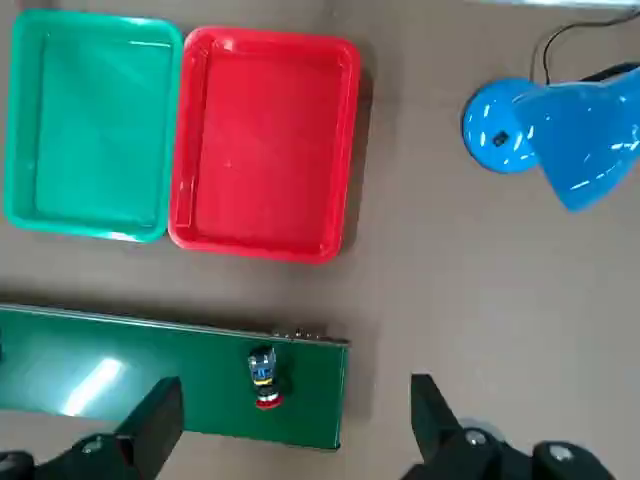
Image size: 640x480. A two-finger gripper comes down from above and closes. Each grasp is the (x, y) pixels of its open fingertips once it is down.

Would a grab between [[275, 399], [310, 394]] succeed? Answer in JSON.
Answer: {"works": false, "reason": "finger_hits_object"}

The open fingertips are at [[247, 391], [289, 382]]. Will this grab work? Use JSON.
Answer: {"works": true}

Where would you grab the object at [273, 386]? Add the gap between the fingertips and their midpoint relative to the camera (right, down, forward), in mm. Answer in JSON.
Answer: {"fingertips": [[241, 381], [294, 373]], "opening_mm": 75, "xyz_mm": [-75, 191, 544]}

